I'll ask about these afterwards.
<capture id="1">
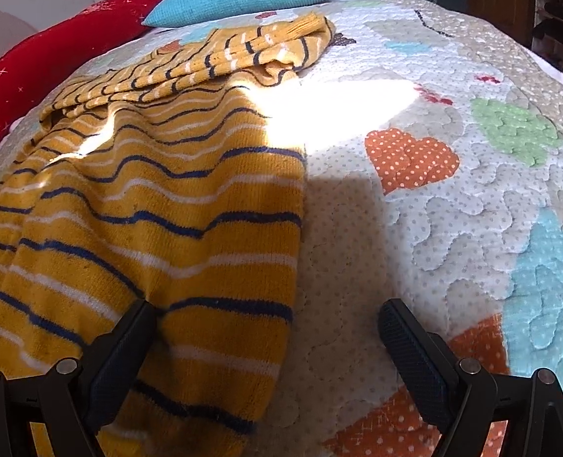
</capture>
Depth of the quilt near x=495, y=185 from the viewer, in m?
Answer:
The camera is separated from the quilt near x=495, y=185 by 0.133 m.
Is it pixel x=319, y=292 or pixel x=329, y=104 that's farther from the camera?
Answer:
Between pixel x=319, y=292 and pixel x=329, y=104, the object deeper in the scene is pixel x=329, y=104.
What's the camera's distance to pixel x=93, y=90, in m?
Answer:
Measured from the camera, pixel x=93, y=90 is 0.267 m away.
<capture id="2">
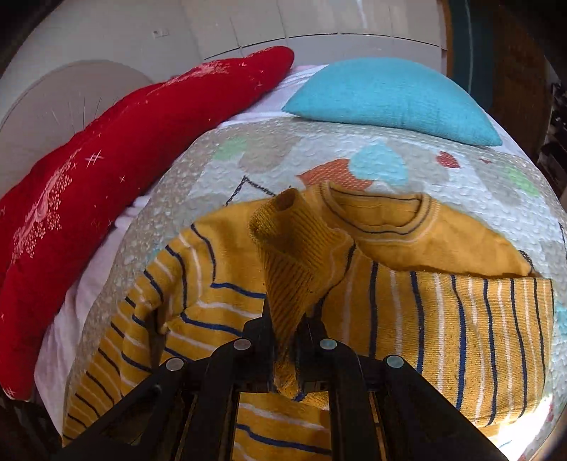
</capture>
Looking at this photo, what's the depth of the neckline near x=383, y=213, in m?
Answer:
The distance from the camera to the neckline near x=383, y=213 comes out to 0.215 m.
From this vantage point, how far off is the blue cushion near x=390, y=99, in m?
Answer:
From the lens, the blue cushion near x=390, y=99 is about 0.268 m away.
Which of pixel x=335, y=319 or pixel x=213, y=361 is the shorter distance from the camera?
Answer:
When pixel x=335, y=319 and pixel x=213, y=361 are compared by distance to the camera, the closer is pixel x=213, y=361.
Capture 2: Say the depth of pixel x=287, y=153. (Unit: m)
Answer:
Seen from the camera, pixel x=287, y=153 lies at a depth of 0.318 m.
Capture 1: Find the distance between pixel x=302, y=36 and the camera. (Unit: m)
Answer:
Pixel x=302, y=36 sits 0.257 m from the camera.
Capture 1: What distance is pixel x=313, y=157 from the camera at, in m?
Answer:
Pixel x=313, y=157 has a depth from the camera of 0.171 m.
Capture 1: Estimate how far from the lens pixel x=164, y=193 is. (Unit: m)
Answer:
The camera is separated from pixel x=164, y=193 by 0.151 m.
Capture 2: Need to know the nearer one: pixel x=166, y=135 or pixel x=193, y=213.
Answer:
Between pixel x=166, y=135 and pixel x=193, y=213, the one closer to the camera is pixel x=193, y=213.
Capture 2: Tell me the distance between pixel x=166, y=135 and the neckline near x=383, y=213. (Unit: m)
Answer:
Pixel x=166, y=135 and the neckline near x=383, y=213 sit about 0.418 m from each other.
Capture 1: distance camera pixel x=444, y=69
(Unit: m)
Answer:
Pixel x=444, y=69 lies at roughly 0.227 m from the camera.
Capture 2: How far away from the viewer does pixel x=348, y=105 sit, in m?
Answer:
Pixel x=348, y=105 is at a depth of 0.301 m.
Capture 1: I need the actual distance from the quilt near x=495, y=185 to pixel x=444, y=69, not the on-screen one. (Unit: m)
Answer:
The 3D distance between the quilt near x=495, y=185 and pixel x=444, y=69 comes to 0.162 m.
